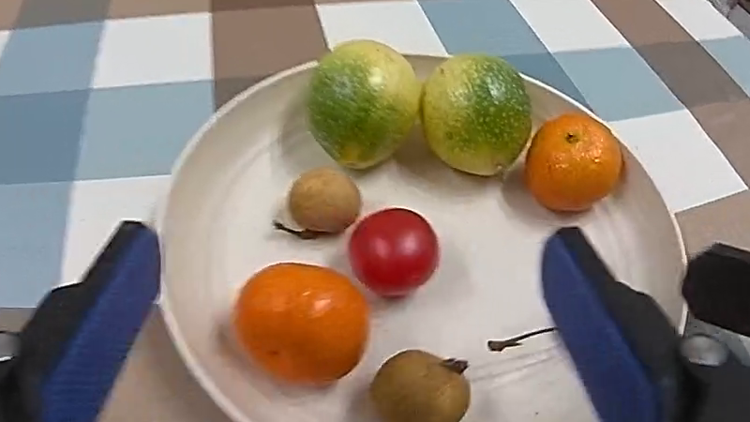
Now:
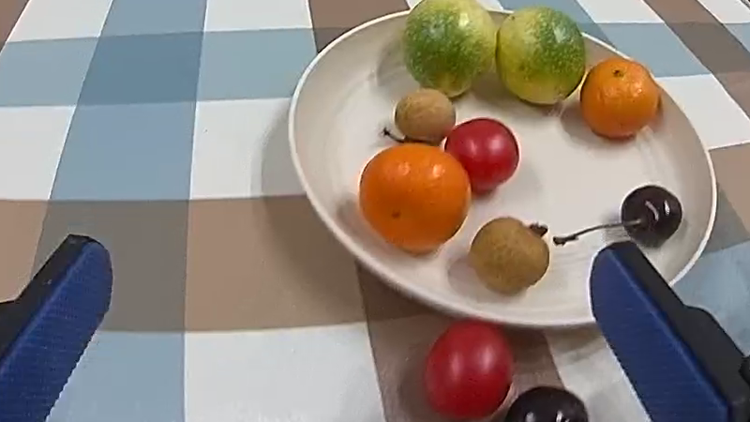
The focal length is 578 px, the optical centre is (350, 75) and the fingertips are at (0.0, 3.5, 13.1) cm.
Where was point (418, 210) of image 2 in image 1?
[301, 349]
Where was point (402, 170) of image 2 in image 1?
[277, 305]
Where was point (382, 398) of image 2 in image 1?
out of view
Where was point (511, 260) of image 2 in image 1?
[419, 410]
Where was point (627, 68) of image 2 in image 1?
[583, 131]
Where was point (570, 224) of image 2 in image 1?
[509, 327]
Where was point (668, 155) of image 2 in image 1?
[632, 228]
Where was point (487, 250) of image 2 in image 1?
[391, 398]
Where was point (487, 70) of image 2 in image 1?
[409, 135]
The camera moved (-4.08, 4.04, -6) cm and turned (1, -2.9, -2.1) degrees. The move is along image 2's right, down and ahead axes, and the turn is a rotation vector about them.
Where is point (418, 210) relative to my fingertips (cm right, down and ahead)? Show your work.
Same point in image 1: (301, 349)
Lens distortion: too large to triangulate
Estimated depth ≈ 24.3 cm
Right of the camera = (x - centre x) · depth / focal length = (418 - 350) · 24.3 / 578 = 2.9 cm
Down from the camera = (y - centre y) · depth / focal length = (210 - 75) · 24.3 / 578 = 5.7 cm
From the fingertips = (right, down, depth) - fingertips = (2.9, 5.7, 24.3) - (0.0, 3.5, 13.1) = (2.9, 2.2, 11.2) cm
If I closed now, would that point be between the fingertips? no
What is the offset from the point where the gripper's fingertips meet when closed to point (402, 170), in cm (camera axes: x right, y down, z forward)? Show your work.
Same point in image 1: (277, 305)
Lens distortion: too large to triangulate
Estimated depth ≈ 24.7 cm
Right of the camera = (x - centre x) · depth / focal length = (402 - 350) · 24.7 / 578 = 2.2 cm
Down from the camera = (y - centre y) · depth / focal length = (170 - 75) · 24.7 / 578 = 4.1 cm
From the fingertips = (right, down, depth) - fingertips = (2.2, 4.1, 24.7) - (0.0, 3.5, 13.1) = (2.2, 0.6, 11.6) cm
If I closed now, would that point be between the fingertips? no
